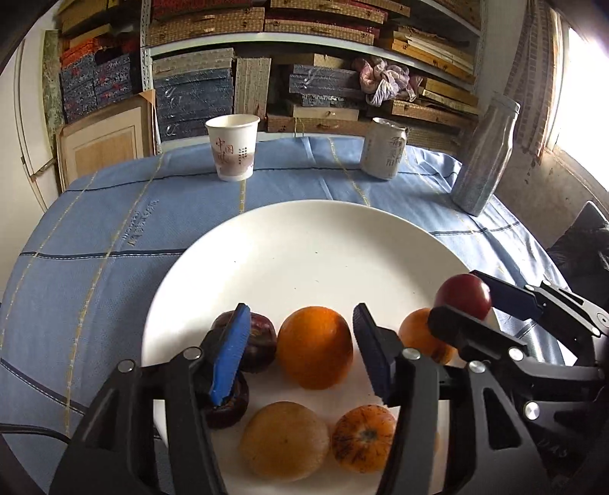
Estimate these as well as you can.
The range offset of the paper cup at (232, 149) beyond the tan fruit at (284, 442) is 19 centimeters.
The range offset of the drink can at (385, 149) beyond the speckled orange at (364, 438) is 23 centimeters.
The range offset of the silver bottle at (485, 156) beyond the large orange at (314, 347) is 15 centimeters.
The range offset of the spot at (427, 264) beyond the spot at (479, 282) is 8 centimeters.
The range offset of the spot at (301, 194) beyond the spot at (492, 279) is 19 centimeters.
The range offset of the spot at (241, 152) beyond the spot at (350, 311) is 10 centimeters.
